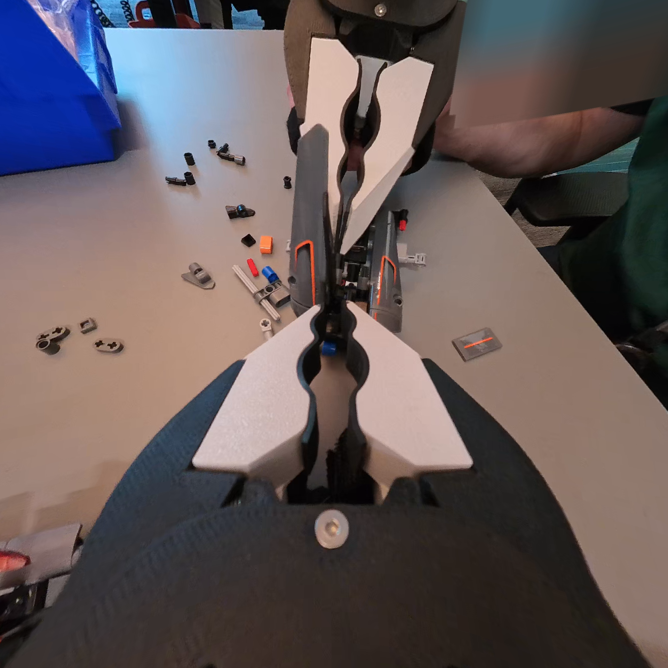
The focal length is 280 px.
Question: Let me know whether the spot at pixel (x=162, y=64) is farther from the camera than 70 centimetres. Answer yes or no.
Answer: No.

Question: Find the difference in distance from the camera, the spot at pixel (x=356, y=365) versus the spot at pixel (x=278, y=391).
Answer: Around 2.0 centimetres.

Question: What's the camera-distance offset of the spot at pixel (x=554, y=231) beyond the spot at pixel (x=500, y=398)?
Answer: Around 119.6 centimetres.

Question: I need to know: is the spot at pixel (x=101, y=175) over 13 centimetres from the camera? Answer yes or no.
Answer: Yes.

